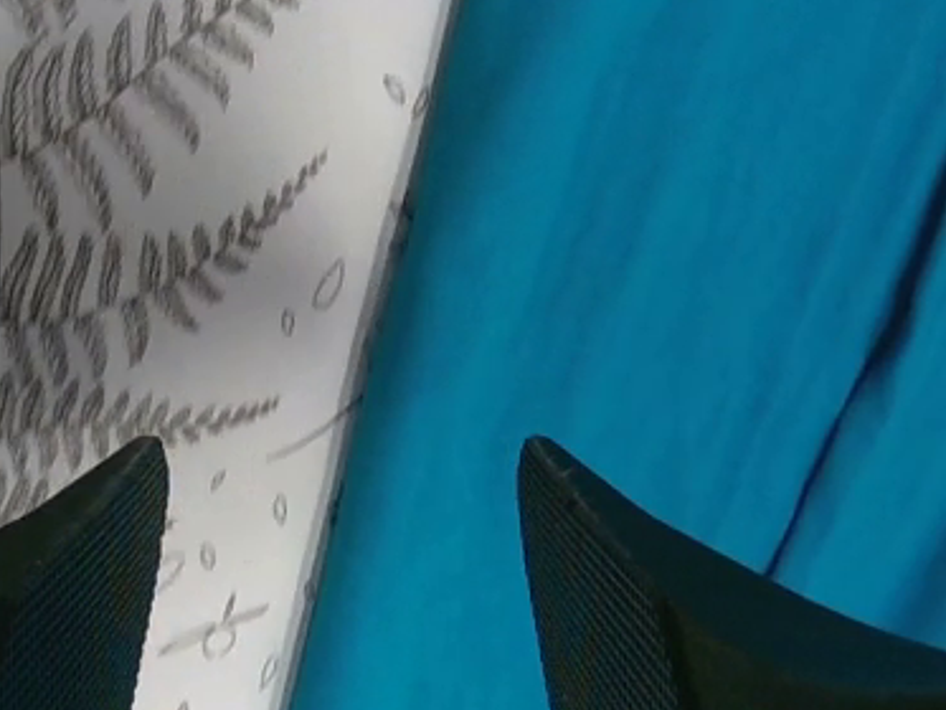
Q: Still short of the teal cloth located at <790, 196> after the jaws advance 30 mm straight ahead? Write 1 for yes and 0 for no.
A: 1
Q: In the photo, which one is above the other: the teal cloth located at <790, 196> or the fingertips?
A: The teal cloth located at <790, 196>
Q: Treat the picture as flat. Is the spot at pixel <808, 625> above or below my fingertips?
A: Below
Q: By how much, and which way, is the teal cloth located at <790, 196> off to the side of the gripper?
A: Right: 91 mm
